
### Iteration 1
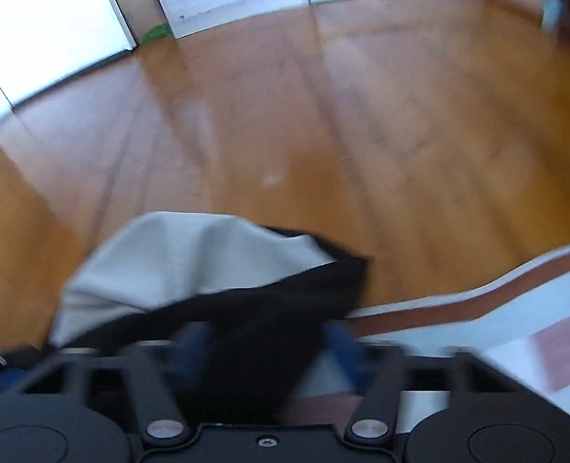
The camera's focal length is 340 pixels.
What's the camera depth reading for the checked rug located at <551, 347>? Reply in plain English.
Approximately 19.6 centimeters.

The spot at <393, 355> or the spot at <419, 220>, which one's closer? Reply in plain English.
It looks like the spot at <393, 355> is nearer.

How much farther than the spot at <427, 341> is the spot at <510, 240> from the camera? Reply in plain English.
Around 4.4 centimeters, I think.

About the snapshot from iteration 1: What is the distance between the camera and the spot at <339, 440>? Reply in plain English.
The depth is 5.3 centimeters.

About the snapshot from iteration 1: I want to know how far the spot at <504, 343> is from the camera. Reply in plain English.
That's 21.0 centimeters.


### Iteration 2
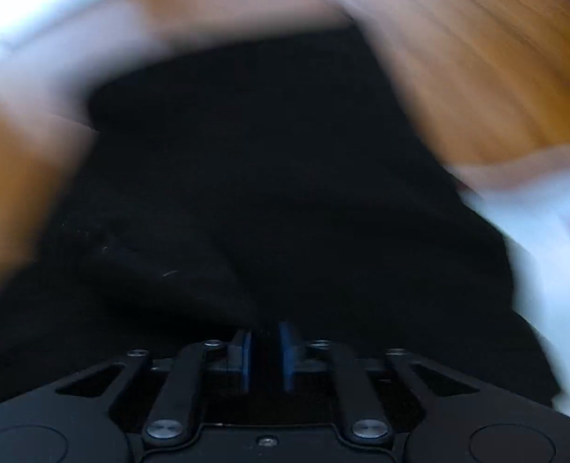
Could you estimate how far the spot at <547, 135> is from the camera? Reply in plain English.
26.3 centimeters or so.


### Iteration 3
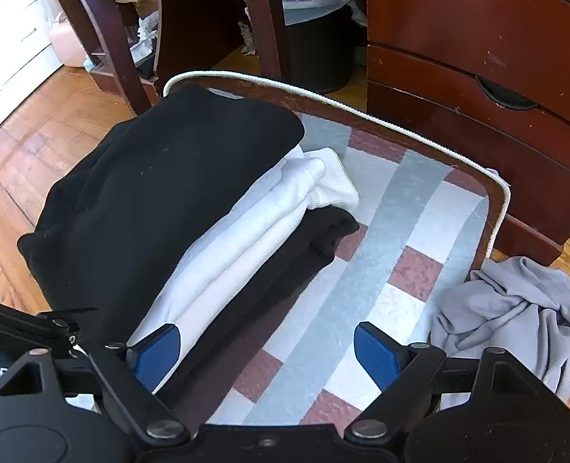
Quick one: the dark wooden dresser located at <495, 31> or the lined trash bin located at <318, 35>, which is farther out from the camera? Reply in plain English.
The lined trash bin.

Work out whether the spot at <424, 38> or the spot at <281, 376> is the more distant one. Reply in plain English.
It would be the spot at <281, 376>.

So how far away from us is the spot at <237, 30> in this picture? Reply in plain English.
Its depth is about 77.0 centimeters.

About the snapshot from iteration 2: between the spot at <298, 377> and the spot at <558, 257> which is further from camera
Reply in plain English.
I'd go with the spot at <558, 257>.

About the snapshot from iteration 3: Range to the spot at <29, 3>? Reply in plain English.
80.9 centimeters.

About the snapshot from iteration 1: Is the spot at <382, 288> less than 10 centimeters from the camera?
no

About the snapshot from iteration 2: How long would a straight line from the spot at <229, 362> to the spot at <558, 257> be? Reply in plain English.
I get 24.6 centimeters.

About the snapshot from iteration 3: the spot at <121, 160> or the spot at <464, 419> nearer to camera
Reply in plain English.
That's the spot at <464, 419>.

